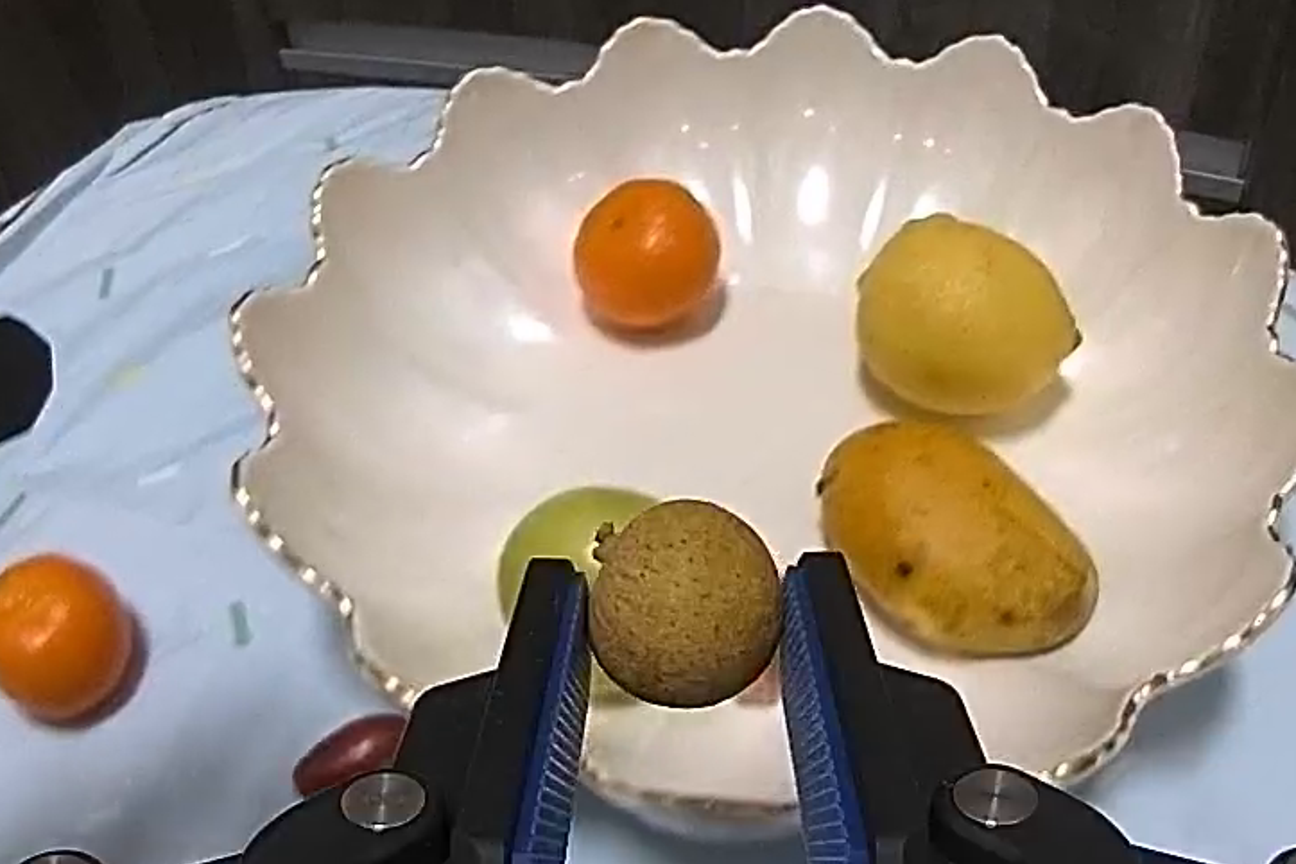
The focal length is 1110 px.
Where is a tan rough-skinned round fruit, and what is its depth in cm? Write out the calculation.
Location: (689, 597)
Edge pixels: (683, 501), (683, 707)
Apparent span = 707 - 501 = 206 px
Physical span: about 2.2 cm
Depth = focal length * physical span / apparent span = 1110 * 2.2 / 206 = 11.9 cm
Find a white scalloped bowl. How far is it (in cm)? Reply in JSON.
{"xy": [441, 379], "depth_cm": 32.9}
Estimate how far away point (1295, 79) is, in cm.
48.4
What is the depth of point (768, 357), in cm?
34.6
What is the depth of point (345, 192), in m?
0.322
